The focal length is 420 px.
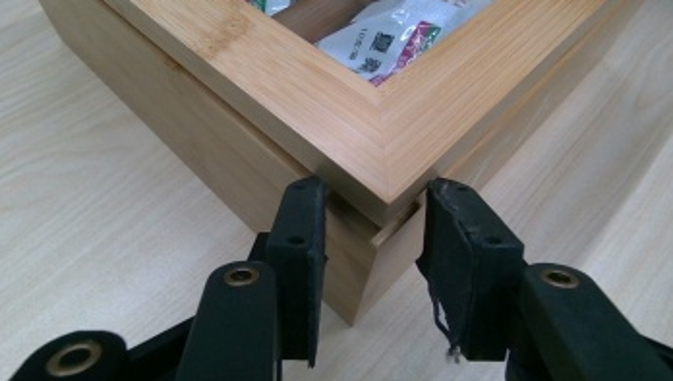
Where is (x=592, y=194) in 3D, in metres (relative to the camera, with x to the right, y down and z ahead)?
(0.125, 0.002, 0.201)

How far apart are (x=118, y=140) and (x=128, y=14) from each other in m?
0.10

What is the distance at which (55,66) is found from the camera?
231 millimetres

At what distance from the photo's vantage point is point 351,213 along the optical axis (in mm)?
92

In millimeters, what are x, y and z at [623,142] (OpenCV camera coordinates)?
(153, -26, 220)

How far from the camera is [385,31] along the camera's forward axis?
0.14 m

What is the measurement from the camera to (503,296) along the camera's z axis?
7.2cm

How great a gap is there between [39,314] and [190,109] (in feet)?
0.34

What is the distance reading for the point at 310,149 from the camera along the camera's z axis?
8.6 centimetres

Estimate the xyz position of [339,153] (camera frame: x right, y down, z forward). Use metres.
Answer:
(0.001, -0.007, 0.083)

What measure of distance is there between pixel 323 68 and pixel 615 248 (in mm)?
167

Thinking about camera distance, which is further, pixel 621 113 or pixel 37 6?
pixel 37 6

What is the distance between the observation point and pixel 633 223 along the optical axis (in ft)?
0.64

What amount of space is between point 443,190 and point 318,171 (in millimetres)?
27

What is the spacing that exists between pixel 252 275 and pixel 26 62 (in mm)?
242

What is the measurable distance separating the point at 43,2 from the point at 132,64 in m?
0.10

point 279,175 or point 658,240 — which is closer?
point 279,175

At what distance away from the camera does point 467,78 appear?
0.310ft

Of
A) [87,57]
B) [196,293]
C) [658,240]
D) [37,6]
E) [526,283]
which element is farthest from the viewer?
[37,6]

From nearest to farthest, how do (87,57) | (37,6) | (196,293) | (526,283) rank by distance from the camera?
(526,283), (196,293), (87,57), (37,6)

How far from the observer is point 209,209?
18.7 centimetres

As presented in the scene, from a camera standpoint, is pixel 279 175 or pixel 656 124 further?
pixel 656 124

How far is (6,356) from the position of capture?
152 mm
